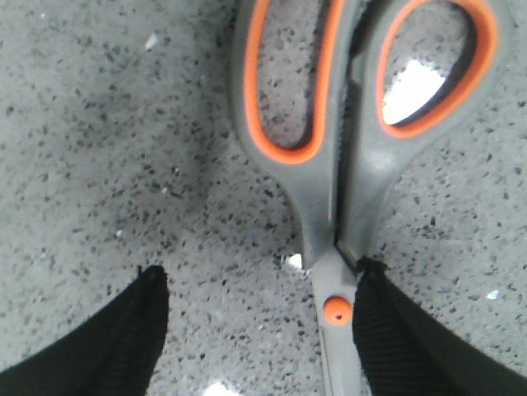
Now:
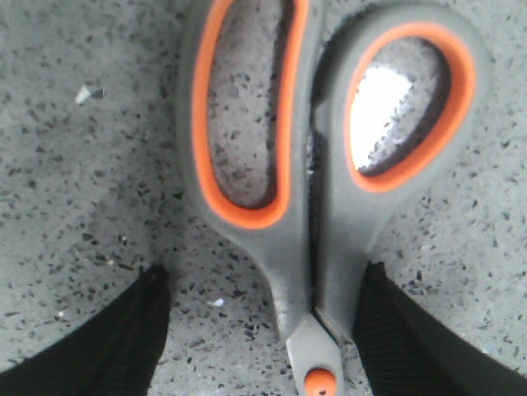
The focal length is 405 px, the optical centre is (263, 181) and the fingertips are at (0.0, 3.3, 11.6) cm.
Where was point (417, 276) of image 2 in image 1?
[430, 222]
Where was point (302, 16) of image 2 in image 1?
out of view
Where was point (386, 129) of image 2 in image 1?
[413, 84]
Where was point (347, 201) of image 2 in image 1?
[373, 145]
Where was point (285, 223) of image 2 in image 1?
[316, 161]
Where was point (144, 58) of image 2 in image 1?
[205, 11]
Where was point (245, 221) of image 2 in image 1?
[282, 158]
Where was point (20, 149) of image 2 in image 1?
[97, 86]
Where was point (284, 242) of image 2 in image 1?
[315, 178]
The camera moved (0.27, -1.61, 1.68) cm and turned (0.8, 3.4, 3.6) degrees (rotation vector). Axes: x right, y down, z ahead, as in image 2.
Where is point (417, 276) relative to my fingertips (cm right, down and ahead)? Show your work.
Same point in image 1: (430, 222)
Lens distortion: small
Without the rotation = (430, 222) rotated by (-0.8, -3.4, -3.6) degrees = (405, 217)
Shift in y = 217 − 276 = -59 px
Pixels from centre = 217 − 181 = 36 px
Depth = (focal length × move down − pixels from centre × move ahead) / shift = (405 × (-1.61) − 36 × 1.68) / (-59) = (-652.05 − 60.48) / (-59) = -712.53 / (-59) = 12.1 cm
Right of the camera = (x − centre x) × depth / focal length = (417 − 263) × 12.1 / 405 = 4.6 cm
Down from the camera = (y − centre y) × depth / focal length = (276 − 181) × 12.1 / 405 = 2.8 cm
Offset = (right, down, depth) − fingertips = (4.6, 2.8, 12.1) − (0.0, 3.3, 11.6) = (4.6, -0.5, 0.5) cm
Between the fingers? maybe
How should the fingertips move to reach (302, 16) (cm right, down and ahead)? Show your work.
Same point in image 1: out of view, so can't triangulate
Estimated depth ≈ 9.8 cm
Right of the camera = (x − centre x) × depth / focal length = (302 − 263) × 9.8 / 405 = 0.9 cm
Down from the camera = (y − centre y) × depth / focal length = (16 − 181) × 9.8 / 405 = -4.0 cm
Offset = (right, down, depth) − fingertips = (0.9, -4.0, 9.8) − (0.0, 3.3, 11.6) = (0.9, -7.3, -1.8) cm
Between the fingers? no
